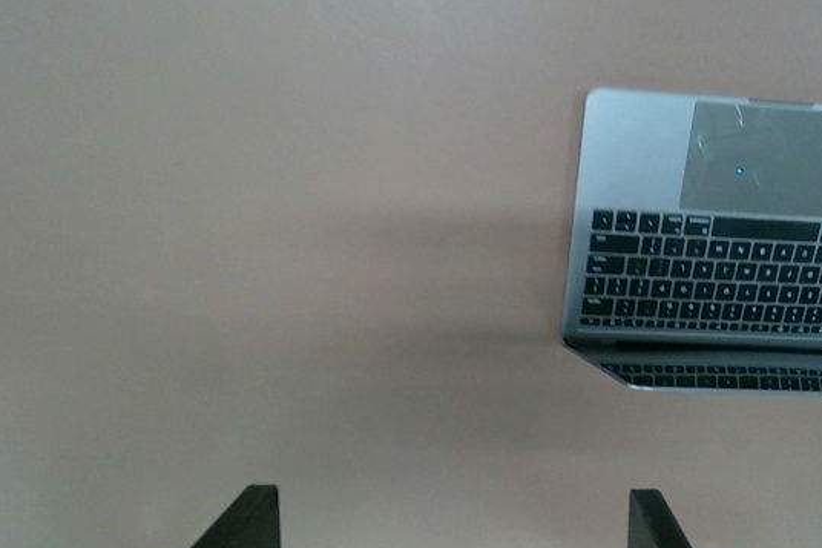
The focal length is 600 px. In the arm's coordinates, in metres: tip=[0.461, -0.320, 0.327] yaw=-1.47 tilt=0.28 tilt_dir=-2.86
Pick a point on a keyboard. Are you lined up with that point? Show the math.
Keyboard: at (664, 272)
Where the gripper would land: (458, 208)
Error right in the image ≈ 0.169 m
Error up in the image ≈ -0.058 m
Image right, in the arm's axes = (cos(yaw), sin(yaw)) = (cos(-1.47), sin(-1.47)) = (0.101, -0.995)
Image up, in the arm's axes = (-sin(yaw), cos(yaw)) = (0.995, 0.101)
Move = error right * image right + error up * image up = 0.169 * (0.101, -0.995) + (-0.058) * (0.995, 0.101) = (-0.041, -0.174) m
Target = tip + move = (0.461, -0.320) + (-0.041, -0.174) = (0.420, -0.494) m
Length of the move = sqrt((-0.041)^2 + (-0.174)^2) = 0.179 m
Lined up (within 0.02 m)? 0.179 >= 0.02, so no
